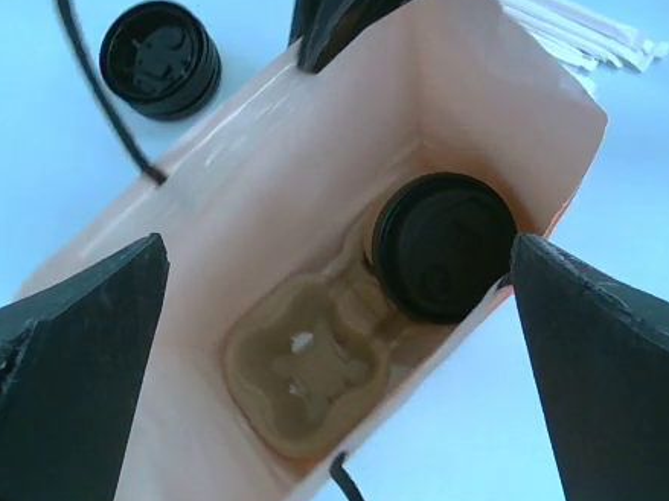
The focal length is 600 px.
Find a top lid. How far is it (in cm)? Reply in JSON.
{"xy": [445, 232], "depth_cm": 34.6}
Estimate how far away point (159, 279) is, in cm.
14.5
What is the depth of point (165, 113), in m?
0.494
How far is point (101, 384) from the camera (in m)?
0.110
